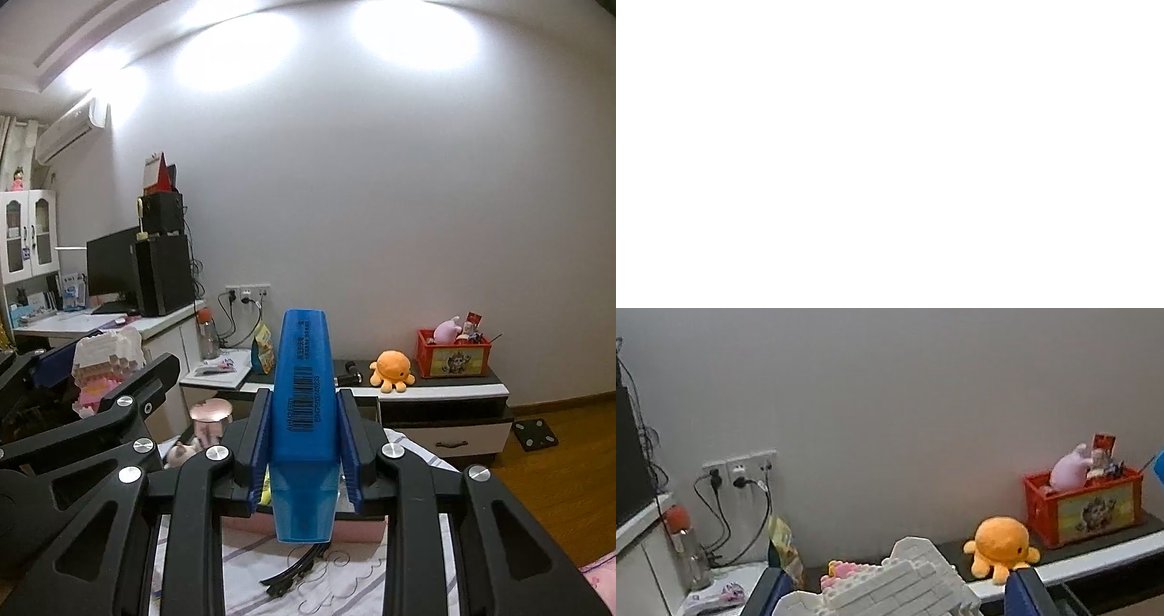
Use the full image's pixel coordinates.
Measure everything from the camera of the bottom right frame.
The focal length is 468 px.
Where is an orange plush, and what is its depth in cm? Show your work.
Position in the image: (1002, 550)
Endpoints: (970, 567), (1028, 530)
Size in the image = sqrt((1028 - 970)**2 + (567 - 530)**2) = 69 px
Actual size ~ 17.6 cm
Distance = focal length * actual size / size in the image = 468 * 17.6 / 69 = 119.4 cm
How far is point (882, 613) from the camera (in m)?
0.090
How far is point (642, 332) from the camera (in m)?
1.249
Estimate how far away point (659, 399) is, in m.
1.296
